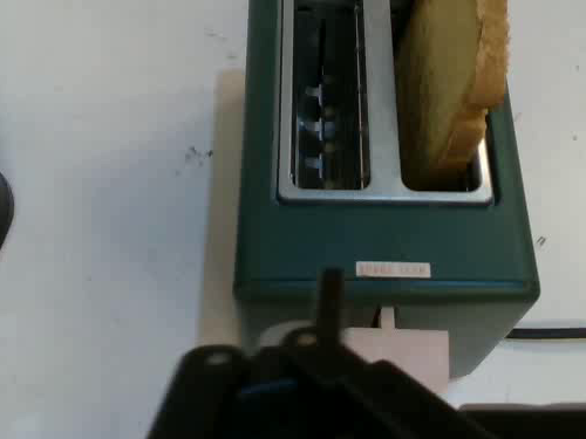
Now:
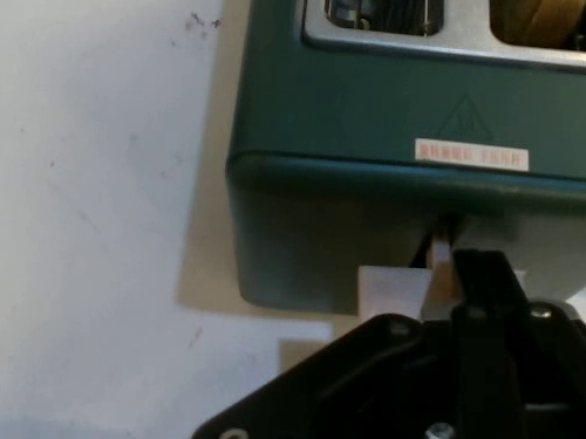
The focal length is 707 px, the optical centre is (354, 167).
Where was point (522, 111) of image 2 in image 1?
[425, 236]
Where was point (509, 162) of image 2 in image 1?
[417, 272]
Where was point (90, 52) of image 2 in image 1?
[112, 186]
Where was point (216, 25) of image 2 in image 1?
[209, 154]
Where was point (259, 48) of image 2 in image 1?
[249, 208]
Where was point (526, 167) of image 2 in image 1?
[429, 275]
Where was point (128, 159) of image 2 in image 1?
[147, 270]
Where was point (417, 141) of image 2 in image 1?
[357, 263]
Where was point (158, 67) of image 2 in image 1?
[166, 193]
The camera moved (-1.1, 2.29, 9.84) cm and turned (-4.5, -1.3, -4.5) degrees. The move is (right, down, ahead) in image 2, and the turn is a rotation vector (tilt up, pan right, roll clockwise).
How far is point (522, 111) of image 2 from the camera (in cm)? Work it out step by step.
Match in image 1: (425, 236)
Lens distortion: small
With the camera's turn undone = (425, 236) rotated by (4.5, 1.3, 4.5) degrees = (437, 186)
Disparity in x = 437 - 522 = -85 px
Pixels from centre = 437 - 354 = 83 px
Depth = (focal length * move right - pixels from centre * move ahead) / disparity = (707 * (-1.1) - 83 * 9.84) / (-85) = (-777.7 - 816.72) / (-85) = -1594.42 / (-85) = 18.8 cm
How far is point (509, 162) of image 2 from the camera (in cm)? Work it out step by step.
Match in image 1: (417, 272)
Lens distortion: small
With the camera's turn undone = (417, 272) rotated by (4.5, 1.3, 4.5) degrees = (426, 221)
Disparity in x = 426 - 509 = -83 px
Pixels from centre = 426 - 354 = 72 px
Depth = (focal length * move right - pixels from centre * move ahead) / disparity = (707 * (-1.1) - 72 * 9.84) / (-83) = (-777.7 - 708.48) / (-83) = -1486.18 / (-83) = 17.9 cm
